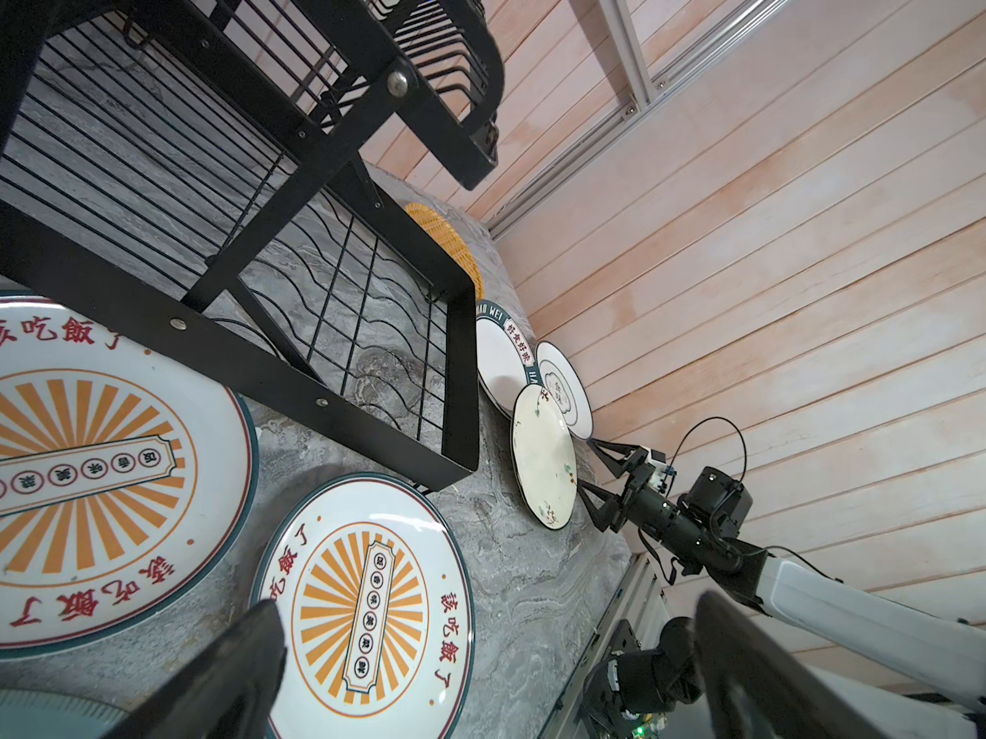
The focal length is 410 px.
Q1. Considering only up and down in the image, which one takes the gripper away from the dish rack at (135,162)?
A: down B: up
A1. A

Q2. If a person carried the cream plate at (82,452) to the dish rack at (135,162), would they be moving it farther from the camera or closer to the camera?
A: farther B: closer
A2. A

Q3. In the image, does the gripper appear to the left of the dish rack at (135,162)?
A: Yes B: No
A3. B

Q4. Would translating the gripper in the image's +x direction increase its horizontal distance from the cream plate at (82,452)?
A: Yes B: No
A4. A

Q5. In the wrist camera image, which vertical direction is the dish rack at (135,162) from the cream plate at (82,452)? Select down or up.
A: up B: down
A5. A

